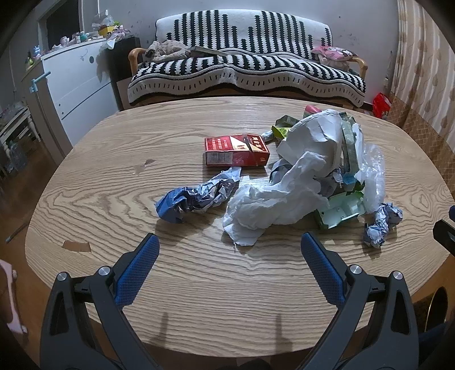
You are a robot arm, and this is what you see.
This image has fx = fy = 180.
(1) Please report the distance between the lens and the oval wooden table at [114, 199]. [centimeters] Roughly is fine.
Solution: 22 centimeters
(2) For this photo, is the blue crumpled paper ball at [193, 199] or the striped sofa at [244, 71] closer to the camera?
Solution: the blue crumpled paper ball
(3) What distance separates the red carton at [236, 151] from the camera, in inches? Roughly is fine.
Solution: 9 inches
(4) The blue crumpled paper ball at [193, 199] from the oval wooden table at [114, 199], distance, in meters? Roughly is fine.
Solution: 0.14 meters
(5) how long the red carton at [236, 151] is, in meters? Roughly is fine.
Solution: 0.09 meters
